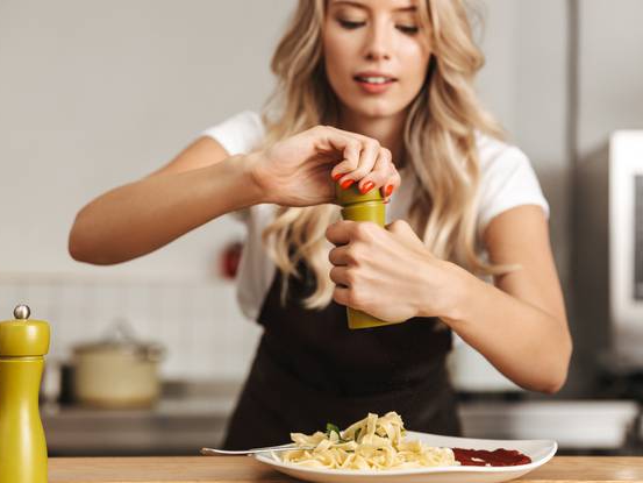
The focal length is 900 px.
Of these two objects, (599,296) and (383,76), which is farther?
(599,296)

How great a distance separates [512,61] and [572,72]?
9.5 inches

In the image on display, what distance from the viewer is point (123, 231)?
138 centimetres

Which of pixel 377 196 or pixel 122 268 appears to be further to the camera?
pixel 122 268

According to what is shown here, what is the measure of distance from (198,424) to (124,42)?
1450mm

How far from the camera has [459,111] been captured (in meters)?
1.63

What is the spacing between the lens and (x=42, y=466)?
3.11ft

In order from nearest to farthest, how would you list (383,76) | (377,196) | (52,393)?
(377,196) < (383,76) < (52,393)

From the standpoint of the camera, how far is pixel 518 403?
2923 mm

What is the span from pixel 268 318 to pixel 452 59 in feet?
1.89

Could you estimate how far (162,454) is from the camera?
106 inches

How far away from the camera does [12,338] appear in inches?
36.2

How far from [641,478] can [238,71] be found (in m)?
2.47

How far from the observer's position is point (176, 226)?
4.39 feet

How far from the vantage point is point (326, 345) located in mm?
1599

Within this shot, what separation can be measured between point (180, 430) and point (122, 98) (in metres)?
1.28

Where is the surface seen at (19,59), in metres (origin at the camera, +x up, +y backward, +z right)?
(0.65, -3.25, -1.09)

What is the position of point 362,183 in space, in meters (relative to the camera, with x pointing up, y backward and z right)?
(0.07, -1.08, 0.05)

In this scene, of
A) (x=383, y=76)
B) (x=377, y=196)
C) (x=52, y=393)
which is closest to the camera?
(x=377, y=196)

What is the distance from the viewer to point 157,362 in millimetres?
2801

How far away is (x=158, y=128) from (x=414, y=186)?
1.79 meters

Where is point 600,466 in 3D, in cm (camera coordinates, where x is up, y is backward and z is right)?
(-30, -118, 37)

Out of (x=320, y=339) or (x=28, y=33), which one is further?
(x=28, y=33)
